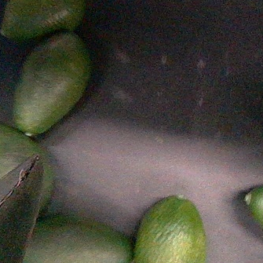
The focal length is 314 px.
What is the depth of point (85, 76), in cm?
28.6
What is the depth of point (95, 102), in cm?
31.3
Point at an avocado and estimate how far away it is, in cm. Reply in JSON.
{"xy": [171, 240], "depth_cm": 23.1}
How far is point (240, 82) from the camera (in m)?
0.325
